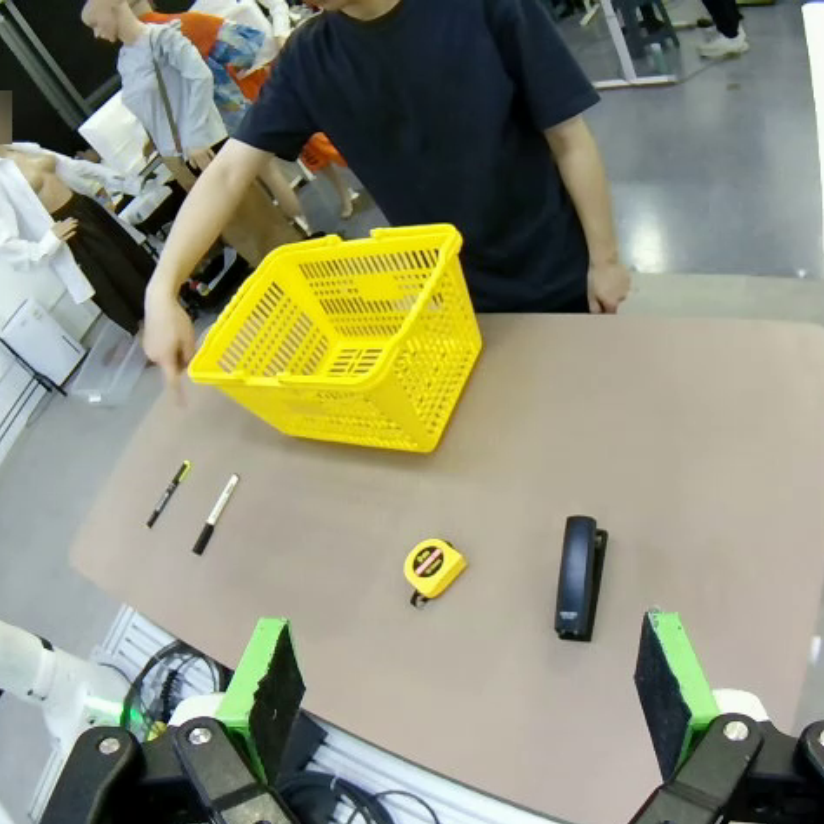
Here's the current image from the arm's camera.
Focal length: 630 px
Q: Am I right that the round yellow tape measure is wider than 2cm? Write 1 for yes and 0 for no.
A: 1
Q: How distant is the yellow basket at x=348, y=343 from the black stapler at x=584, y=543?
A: 56.8cm.
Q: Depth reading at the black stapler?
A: 58.7cm.
